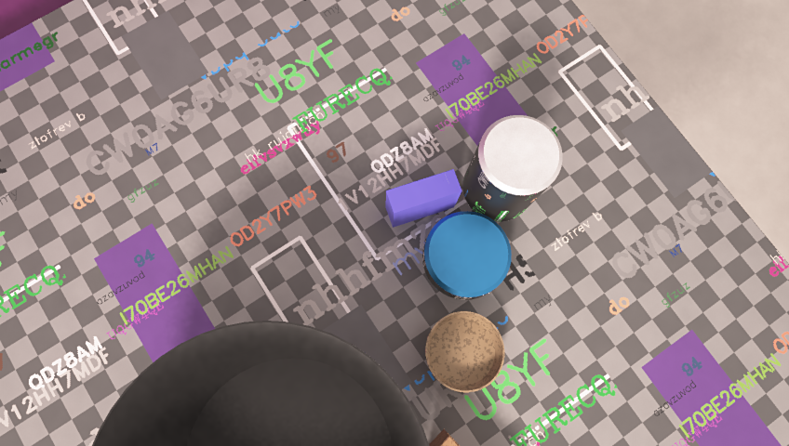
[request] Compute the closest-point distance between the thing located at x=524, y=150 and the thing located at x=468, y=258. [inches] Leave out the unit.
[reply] 0.2
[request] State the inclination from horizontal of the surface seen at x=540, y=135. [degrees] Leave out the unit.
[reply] 0
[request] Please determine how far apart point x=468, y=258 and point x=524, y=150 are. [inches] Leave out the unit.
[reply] 4.7
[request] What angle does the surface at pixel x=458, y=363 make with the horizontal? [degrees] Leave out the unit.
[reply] 0
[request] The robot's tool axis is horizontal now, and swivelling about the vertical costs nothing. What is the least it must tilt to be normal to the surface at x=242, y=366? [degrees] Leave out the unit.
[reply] 26
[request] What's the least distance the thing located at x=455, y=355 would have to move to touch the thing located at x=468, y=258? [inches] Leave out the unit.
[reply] 0.5
